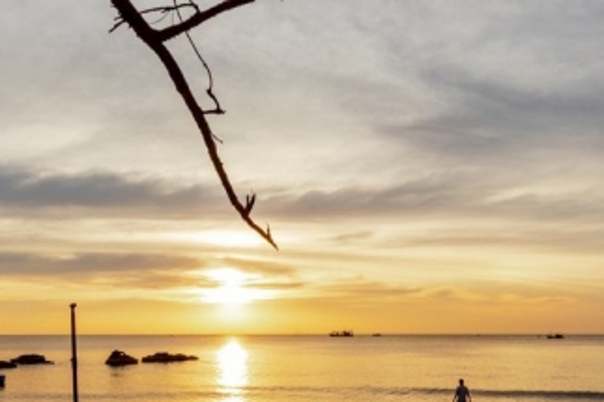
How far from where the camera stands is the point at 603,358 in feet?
253

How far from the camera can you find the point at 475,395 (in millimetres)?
38243

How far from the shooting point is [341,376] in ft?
176

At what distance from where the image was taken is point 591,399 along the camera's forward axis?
35.7 metres

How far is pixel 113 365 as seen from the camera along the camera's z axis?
65.7m

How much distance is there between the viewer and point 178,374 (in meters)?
56.7

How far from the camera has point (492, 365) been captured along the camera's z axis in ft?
214

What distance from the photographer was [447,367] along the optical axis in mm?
63212

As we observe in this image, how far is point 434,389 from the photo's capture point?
138 feet
